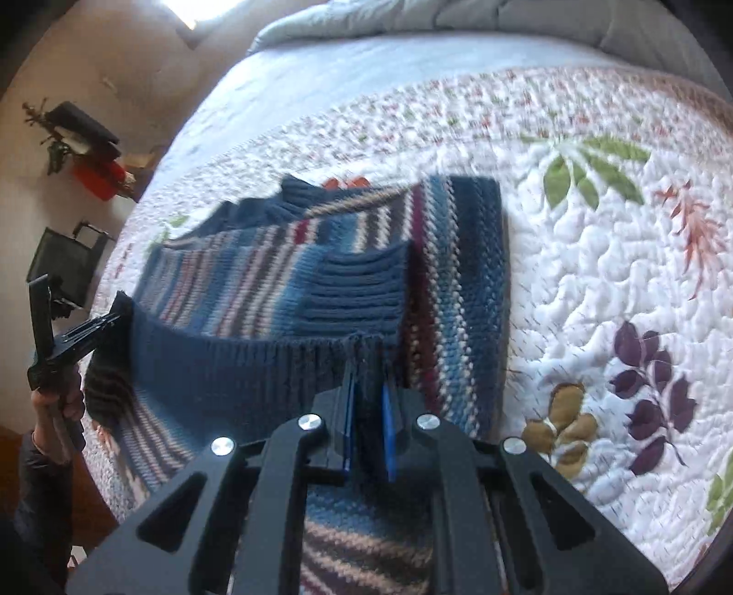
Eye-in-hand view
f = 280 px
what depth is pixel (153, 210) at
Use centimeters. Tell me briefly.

Somewhere near 51.1 centimetres.

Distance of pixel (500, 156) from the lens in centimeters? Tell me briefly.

18.9 centimetres from the camera.

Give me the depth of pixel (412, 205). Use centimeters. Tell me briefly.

17.6 centimetres, roughly.

